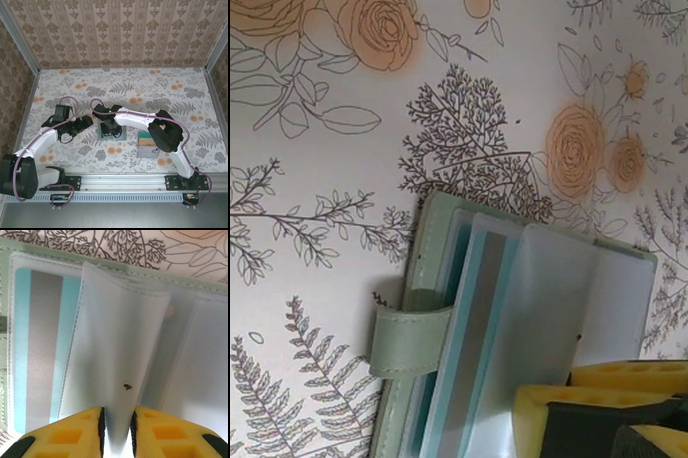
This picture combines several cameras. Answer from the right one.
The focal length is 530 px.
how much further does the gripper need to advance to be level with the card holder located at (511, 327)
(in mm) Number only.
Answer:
102
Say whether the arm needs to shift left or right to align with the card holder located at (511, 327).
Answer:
right
